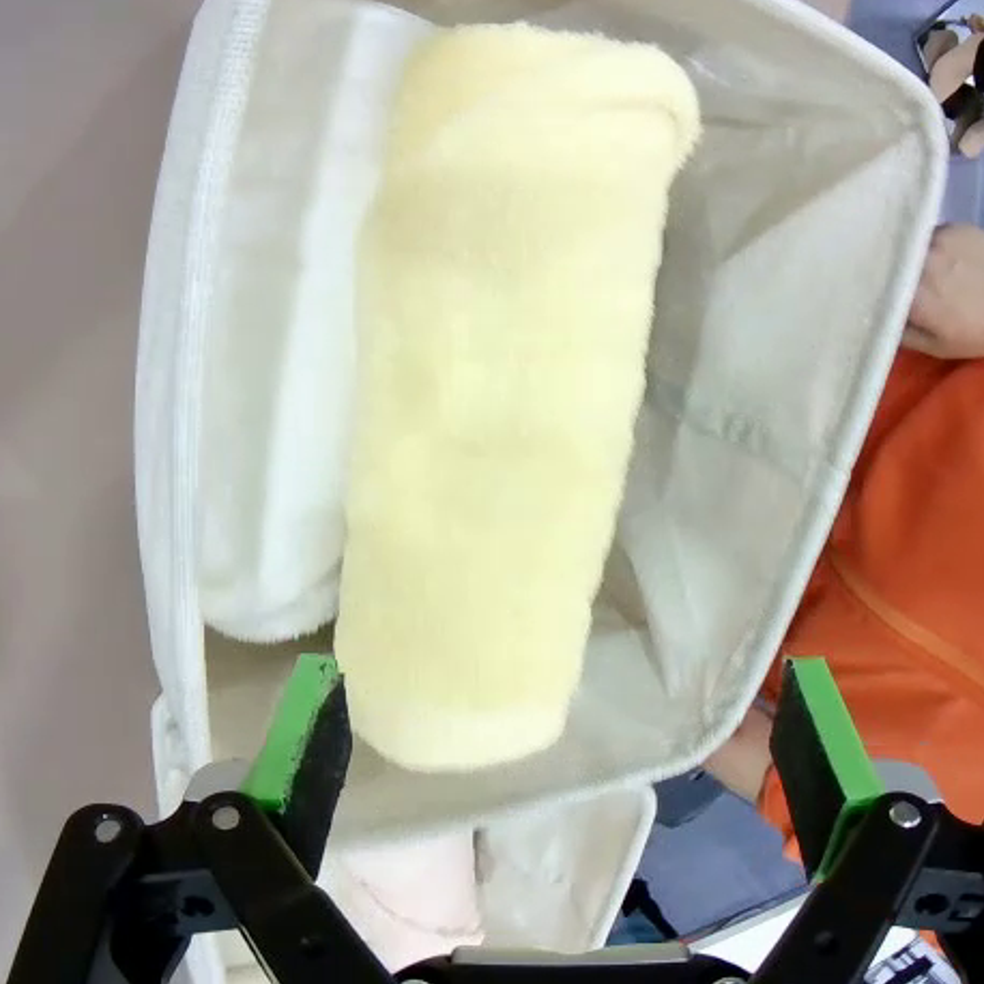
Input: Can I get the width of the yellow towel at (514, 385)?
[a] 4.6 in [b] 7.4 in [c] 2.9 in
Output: c
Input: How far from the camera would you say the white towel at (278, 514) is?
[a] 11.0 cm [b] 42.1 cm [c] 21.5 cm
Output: c
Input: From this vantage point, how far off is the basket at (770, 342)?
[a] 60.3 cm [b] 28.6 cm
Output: b
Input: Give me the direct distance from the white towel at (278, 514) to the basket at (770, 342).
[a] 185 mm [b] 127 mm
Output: a
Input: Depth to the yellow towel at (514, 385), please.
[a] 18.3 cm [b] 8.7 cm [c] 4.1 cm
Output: a
